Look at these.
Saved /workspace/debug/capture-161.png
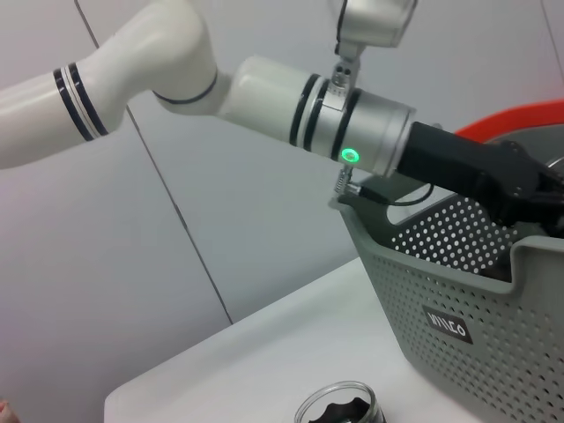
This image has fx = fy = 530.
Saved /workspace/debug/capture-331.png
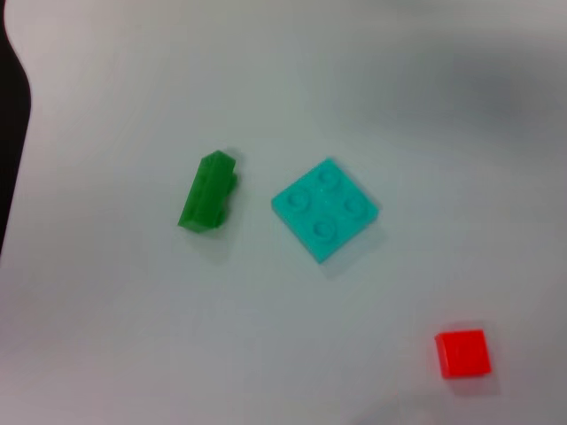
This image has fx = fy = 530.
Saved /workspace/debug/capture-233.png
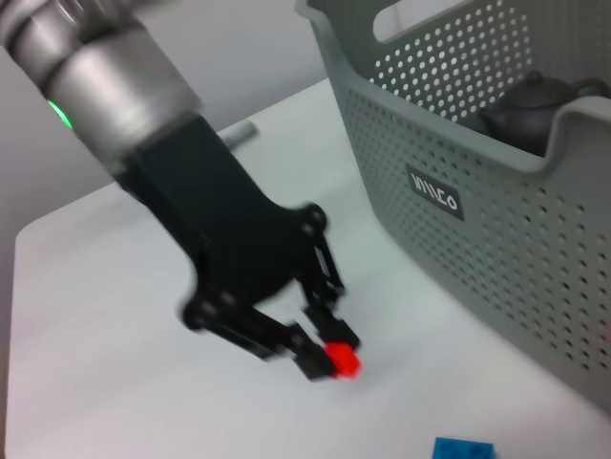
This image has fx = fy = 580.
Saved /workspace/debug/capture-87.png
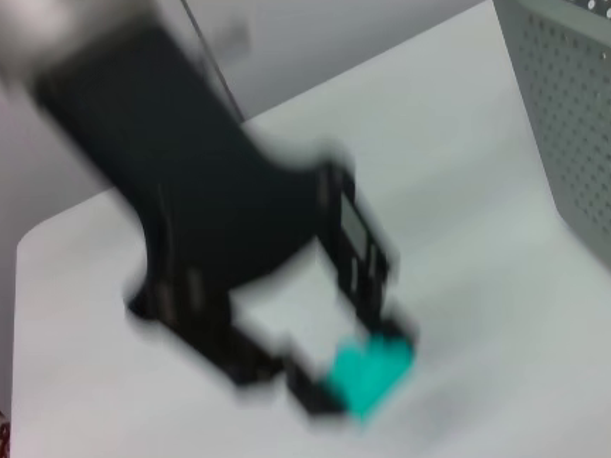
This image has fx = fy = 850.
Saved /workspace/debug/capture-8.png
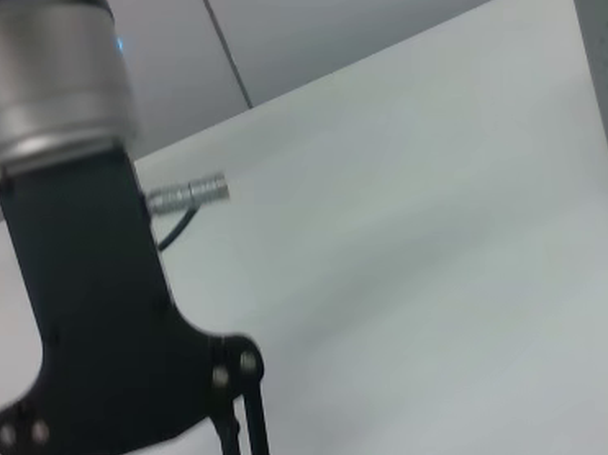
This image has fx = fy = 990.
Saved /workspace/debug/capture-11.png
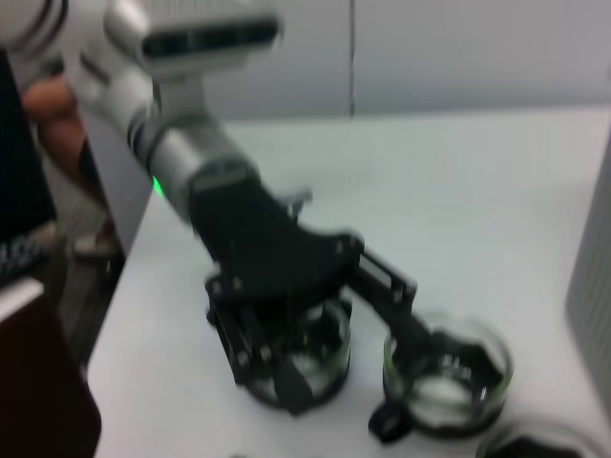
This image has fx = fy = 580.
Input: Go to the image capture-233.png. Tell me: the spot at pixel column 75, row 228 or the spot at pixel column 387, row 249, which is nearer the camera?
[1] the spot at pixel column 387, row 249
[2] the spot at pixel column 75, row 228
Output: 1
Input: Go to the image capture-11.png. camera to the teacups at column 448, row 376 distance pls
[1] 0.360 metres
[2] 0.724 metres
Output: 1
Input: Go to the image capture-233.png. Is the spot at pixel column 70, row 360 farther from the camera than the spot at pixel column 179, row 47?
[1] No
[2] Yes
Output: 1
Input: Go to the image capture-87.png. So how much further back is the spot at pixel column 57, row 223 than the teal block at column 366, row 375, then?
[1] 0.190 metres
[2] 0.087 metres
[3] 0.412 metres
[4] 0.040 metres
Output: 3
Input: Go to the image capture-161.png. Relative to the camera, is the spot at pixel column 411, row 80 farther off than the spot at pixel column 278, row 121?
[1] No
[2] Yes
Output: 2
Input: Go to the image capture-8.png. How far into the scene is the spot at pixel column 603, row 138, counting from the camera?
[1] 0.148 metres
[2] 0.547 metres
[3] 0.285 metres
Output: 2
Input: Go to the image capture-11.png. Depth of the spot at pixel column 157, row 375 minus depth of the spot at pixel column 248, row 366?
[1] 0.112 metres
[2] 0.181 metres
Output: 1
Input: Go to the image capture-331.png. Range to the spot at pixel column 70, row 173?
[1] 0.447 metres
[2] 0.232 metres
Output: 2
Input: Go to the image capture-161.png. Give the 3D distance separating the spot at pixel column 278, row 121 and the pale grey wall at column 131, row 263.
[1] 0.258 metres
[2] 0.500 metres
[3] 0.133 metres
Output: 2
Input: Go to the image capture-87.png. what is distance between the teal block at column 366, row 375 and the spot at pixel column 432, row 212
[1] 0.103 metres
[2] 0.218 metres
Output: 2
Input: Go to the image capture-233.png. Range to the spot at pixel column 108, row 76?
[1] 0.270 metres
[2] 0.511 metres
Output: 1
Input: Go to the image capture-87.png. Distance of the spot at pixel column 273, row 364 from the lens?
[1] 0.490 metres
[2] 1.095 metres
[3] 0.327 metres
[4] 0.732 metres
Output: 3
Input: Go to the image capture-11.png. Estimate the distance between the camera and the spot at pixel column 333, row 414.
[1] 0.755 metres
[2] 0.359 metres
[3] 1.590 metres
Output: 2
